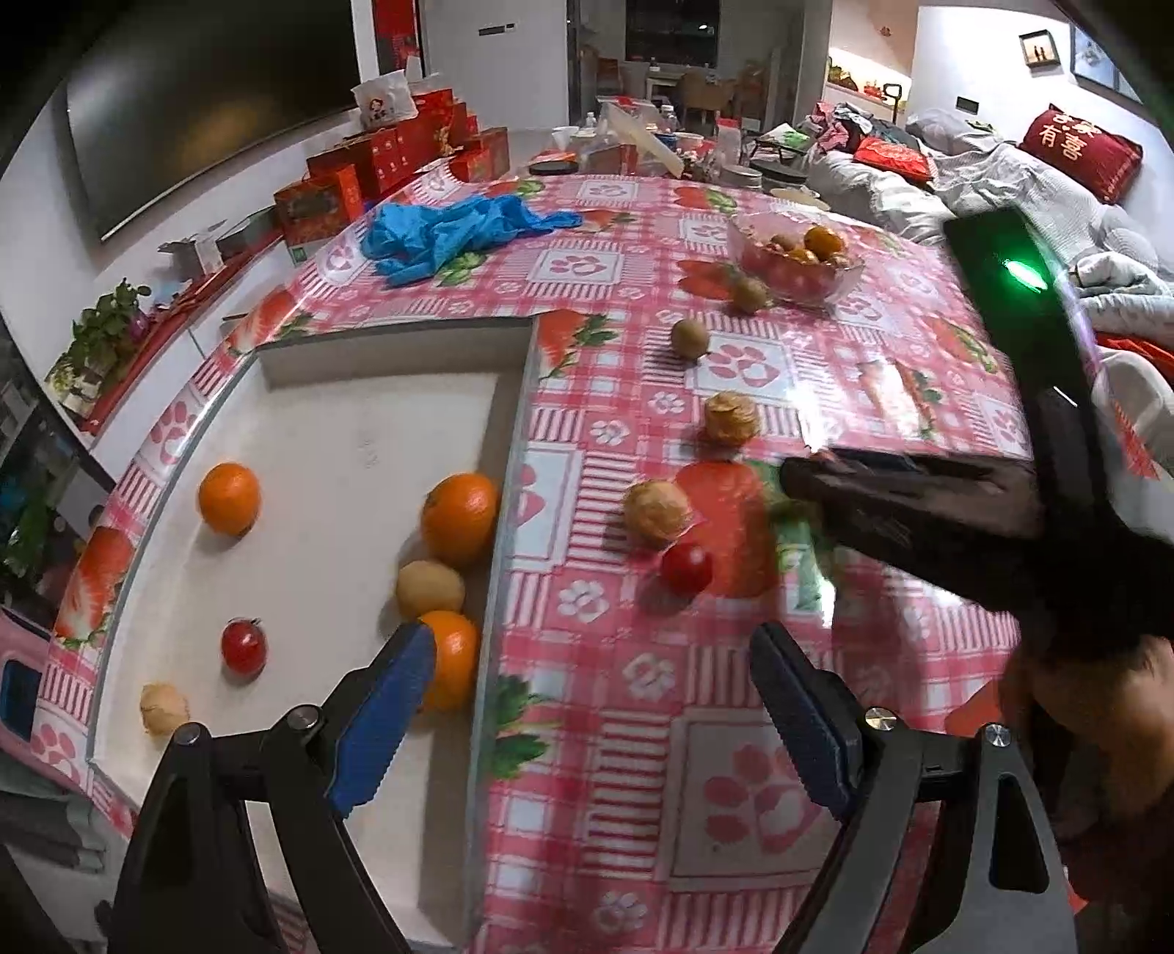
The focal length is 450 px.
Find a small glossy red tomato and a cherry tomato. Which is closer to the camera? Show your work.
Small glossy red tomato: at (242, 641), depth: about 14.2 cm
Cherry tomato: at (687, 564), depth: about 17.3 cm
Compare the depths: 14.2 < 17.3
Answer: small glossy red tomato
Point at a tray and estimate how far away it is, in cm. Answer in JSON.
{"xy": [348, 425], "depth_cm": 23.7}
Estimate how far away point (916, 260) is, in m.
0.44
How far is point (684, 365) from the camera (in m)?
0.27
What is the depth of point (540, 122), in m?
3.10
